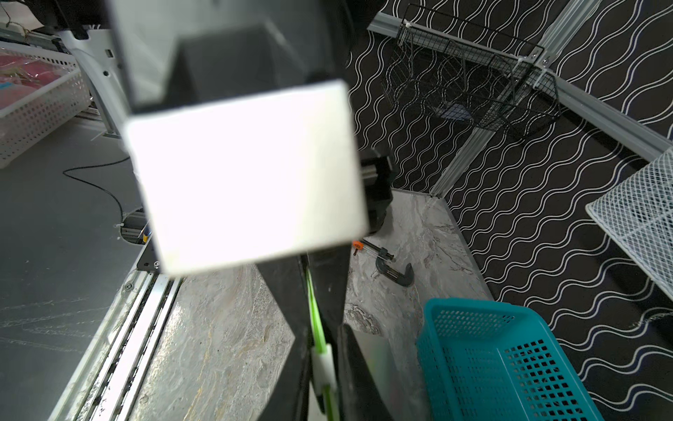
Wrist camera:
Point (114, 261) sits forty-three centimetres from the camera.
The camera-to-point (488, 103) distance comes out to sixty-six centimetres.
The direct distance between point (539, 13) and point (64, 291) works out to one hundred seven centimetres.
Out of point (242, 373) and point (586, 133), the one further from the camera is point (586, 133).
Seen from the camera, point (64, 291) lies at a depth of thirty-nine centimetres.
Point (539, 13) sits fifty-three centimetres from the camera.
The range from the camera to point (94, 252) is forty-three centimetres.
